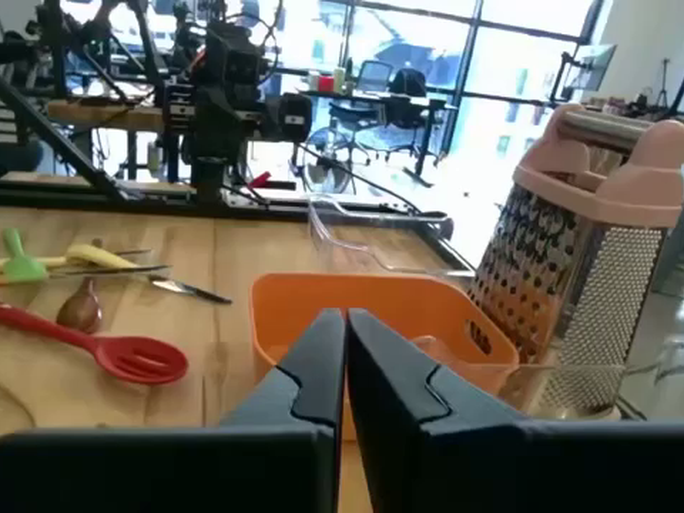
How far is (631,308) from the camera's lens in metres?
0.369

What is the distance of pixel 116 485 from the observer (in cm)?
3.3

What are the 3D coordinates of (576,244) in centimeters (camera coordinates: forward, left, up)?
(34.6, -16.8, 0.9)

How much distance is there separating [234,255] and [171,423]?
31.3 cm

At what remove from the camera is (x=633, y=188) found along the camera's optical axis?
0.323 metres

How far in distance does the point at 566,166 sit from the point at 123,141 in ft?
8.636

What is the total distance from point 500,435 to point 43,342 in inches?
17.93

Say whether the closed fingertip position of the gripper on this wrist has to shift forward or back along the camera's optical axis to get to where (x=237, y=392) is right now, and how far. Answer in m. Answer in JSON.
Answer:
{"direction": "forward", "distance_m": 0.274}

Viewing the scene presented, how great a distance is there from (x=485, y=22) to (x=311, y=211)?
392.2 cm

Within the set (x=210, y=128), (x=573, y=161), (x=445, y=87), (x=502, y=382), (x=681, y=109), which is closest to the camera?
(x=502, y=382)

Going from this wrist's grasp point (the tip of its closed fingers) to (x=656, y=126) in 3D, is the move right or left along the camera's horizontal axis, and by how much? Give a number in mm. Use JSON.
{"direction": "right", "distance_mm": 203}

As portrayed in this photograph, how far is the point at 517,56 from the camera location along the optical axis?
4.060 meters

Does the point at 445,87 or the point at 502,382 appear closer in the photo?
the point at 502,382

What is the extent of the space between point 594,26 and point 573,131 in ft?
14.066

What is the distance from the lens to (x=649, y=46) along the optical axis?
3.538m

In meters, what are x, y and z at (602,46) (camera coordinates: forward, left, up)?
(3.703, -2.004, 1.628)

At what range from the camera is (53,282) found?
0.489m

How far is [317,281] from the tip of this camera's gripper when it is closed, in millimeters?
324

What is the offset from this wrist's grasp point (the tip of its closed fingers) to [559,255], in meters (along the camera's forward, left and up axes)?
(0.248, -0.159, 0.019)

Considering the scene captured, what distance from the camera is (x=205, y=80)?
1.960ft

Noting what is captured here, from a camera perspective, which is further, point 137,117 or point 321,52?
point 321,52

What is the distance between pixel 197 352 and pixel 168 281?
0.141m

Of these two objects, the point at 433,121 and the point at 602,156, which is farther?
the point at 433,121

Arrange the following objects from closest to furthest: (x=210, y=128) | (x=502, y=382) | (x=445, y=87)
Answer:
(x=502, y=382) → (x=210, y=128) → (x=445, y=87)

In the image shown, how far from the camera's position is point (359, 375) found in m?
0.090

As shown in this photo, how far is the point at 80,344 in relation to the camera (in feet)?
1.274

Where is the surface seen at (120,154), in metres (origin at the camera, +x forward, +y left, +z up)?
(2.686, 1.333, 0.612)
